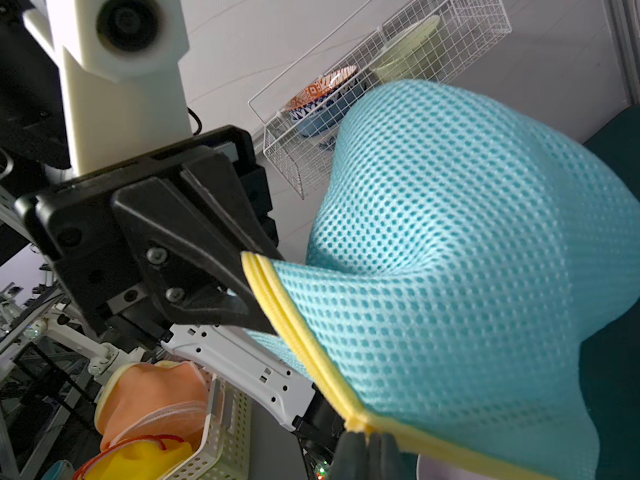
The range from the camera to point (223, 17) is 23.2 inches.
In camera coordinates, point (150, 287) has a depth of 6.9 inches.
The distance from the camera to point (131, 218) comes out to 6.0 inches.
